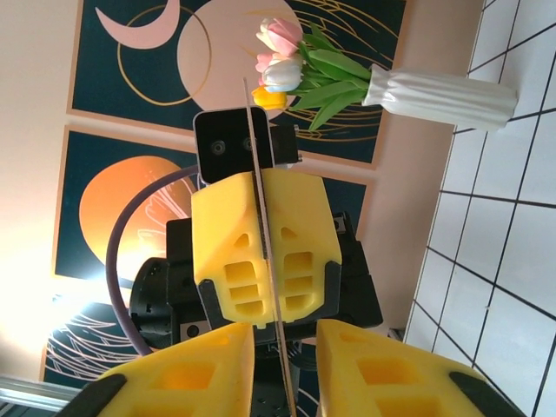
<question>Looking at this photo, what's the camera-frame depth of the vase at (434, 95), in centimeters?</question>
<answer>I'd estimate 42.1 cm.</answer>
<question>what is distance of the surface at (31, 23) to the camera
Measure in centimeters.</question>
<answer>Estimated at 68.0 cm.</answer>
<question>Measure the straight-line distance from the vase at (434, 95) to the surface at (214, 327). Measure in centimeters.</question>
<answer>Approximately 41.0 cm.</answer>
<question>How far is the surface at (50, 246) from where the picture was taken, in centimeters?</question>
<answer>Roughly 72.9 cm.</answer>
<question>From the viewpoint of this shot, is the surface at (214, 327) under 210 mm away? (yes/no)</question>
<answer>yes</answer>
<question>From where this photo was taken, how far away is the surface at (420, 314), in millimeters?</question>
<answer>580 mm or so.</answer>
